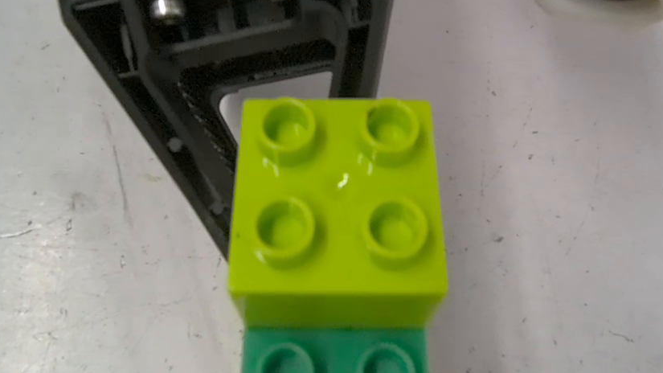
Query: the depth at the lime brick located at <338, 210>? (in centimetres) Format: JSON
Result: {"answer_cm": 8.2}
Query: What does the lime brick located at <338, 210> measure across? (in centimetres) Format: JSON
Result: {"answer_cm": 3.1}
